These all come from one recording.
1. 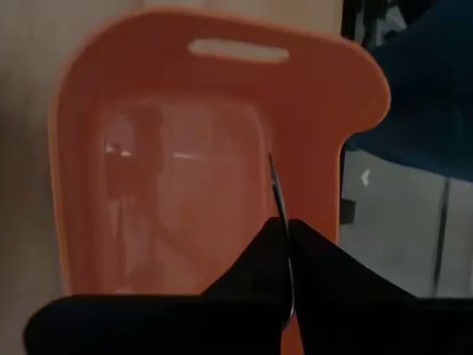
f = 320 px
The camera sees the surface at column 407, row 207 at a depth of 60.6 inches.
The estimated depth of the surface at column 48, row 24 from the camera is 8.5 inches.
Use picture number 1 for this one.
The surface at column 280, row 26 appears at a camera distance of 6.2 inches.
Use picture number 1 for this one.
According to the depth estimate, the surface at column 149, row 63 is 7.4 inches from the camera.
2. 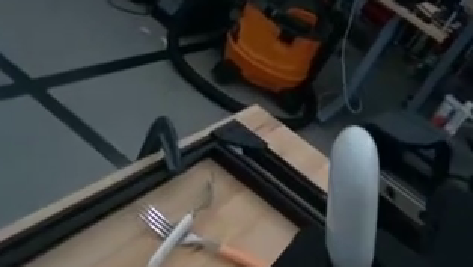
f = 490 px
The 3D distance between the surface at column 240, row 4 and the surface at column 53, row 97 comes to 45.7 inches.
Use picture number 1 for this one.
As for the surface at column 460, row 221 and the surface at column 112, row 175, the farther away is the surface at column 460, row 221.
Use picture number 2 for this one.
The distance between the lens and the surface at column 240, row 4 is 107.8 inches.
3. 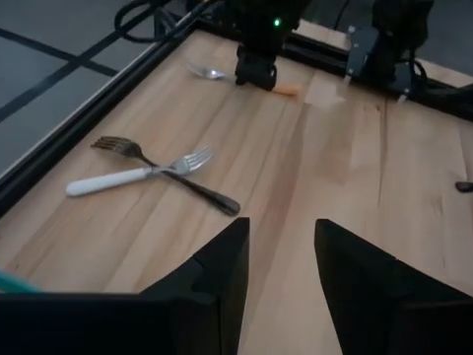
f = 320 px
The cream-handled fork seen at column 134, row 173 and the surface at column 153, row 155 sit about 1.7 inches from each other.
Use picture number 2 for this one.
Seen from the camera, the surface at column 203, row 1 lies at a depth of 112.2 inches.
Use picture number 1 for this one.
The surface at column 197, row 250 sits 10.9 inches from the camera.
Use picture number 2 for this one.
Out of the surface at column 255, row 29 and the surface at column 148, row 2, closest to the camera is the surface at column 255, row 29.
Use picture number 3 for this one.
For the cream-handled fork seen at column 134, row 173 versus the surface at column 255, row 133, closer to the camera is the cream-handled fork seen at column 134, row 173.
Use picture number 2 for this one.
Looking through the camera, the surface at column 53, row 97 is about 80.2 inches away.
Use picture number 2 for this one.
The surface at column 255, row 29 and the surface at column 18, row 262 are 90.4 inches apart.
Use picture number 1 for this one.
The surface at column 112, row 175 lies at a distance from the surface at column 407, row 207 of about 63.6 inches.
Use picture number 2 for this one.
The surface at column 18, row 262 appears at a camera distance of 16.3 inches.
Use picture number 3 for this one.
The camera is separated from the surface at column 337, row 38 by 27.1 inches.
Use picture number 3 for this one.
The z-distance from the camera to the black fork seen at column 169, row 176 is 15.6 inches.
